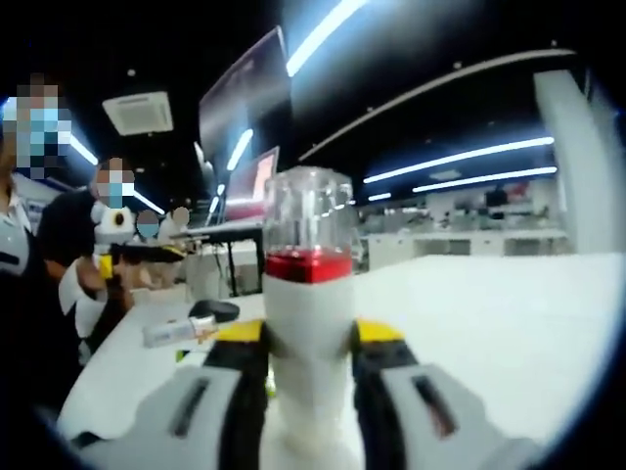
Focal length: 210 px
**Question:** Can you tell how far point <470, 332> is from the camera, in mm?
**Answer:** approximately 193 mm

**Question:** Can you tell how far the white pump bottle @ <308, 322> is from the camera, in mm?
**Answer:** approximately 91 mm

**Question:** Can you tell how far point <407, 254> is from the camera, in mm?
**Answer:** approximately 2437 mm

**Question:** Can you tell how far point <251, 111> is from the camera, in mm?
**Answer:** approximately 596 mm

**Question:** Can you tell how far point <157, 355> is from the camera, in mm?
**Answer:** approximately 177 mm

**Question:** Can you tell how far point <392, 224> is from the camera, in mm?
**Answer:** approximately 4754 mm

